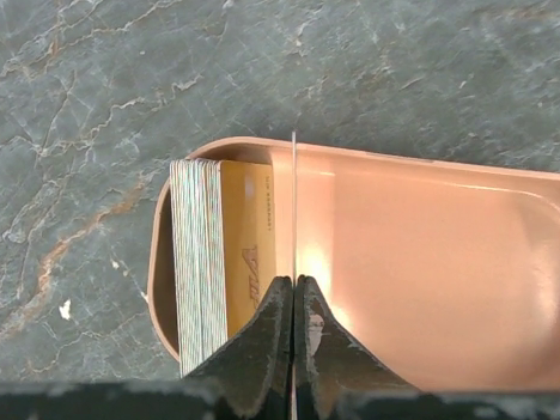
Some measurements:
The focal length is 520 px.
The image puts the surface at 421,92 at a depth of 9in.
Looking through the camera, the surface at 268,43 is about 10in away.
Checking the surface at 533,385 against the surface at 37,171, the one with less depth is the surface at 533,385.
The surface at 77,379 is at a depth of 11in.
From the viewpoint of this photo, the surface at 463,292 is 9in away.
